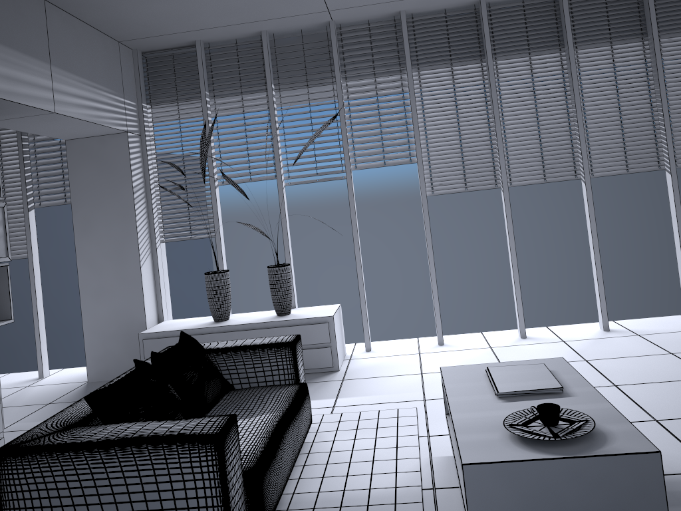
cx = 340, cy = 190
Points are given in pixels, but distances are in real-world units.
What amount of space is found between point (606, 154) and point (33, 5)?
4796 mm

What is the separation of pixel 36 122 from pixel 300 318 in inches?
101

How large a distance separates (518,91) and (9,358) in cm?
1006

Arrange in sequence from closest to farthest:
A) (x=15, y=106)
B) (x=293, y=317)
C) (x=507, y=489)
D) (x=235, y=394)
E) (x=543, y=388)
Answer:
(x=507, y=489) < (x=543, y=388) < (x=235, y=394) < (x=15, y=106) < (x=293, y=317)

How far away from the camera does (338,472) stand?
9.54 ft

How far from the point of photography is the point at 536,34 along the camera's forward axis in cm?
538

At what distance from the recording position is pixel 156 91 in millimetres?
5940

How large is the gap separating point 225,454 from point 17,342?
413 inches

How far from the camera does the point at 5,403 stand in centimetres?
491

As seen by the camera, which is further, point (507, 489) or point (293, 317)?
point (293, 317)

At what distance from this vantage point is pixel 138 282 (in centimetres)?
529

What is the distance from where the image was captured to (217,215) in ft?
18.1

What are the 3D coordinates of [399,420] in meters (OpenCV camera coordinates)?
(0.35, 1.38, 3.51)

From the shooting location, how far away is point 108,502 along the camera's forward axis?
2.12 m

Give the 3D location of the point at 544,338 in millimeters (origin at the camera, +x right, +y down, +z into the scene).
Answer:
(1771, 1286, 5093)

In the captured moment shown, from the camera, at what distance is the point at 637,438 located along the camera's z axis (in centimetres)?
205

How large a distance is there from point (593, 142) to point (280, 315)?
3.19 metres

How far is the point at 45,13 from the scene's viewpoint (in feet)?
14.0

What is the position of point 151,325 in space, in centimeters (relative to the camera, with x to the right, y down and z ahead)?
(-173, 124, 537)

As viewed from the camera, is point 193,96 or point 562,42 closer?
point 562,42

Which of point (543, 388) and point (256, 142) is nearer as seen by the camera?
point (543, 388)

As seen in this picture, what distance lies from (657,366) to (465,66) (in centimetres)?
293

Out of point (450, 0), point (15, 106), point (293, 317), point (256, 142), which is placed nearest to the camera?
point (15, 106)
